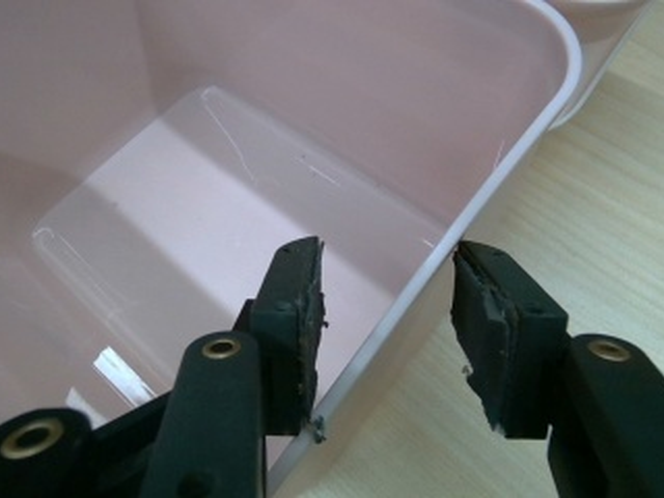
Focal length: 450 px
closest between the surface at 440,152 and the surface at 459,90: the surface at 459,90
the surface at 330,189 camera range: 9.6 in
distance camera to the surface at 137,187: 10.2 in
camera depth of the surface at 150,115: 10.7 in
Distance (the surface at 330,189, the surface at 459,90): 3.5 in
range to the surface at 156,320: 8.9 in
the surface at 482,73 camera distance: 6.5 in
